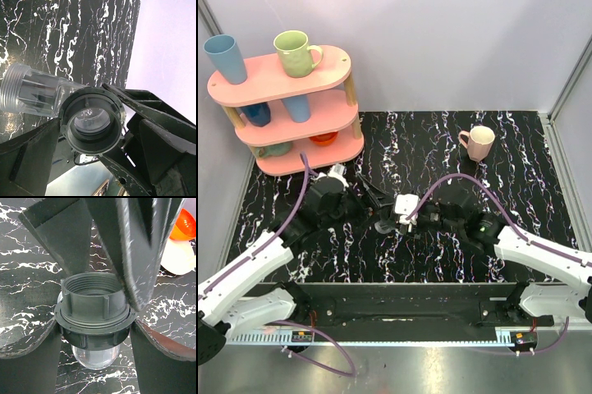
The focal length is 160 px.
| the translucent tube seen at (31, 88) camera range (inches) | 6.6 |
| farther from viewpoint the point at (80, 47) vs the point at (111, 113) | point at (80, 47) |
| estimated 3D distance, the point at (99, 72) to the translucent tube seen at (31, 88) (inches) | 15.1 |
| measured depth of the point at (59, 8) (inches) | 13.6 |
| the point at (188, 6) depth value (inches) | 25.3 |
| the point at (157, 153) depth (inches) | 3.9 |
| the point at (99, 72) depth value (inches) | 21.1 |
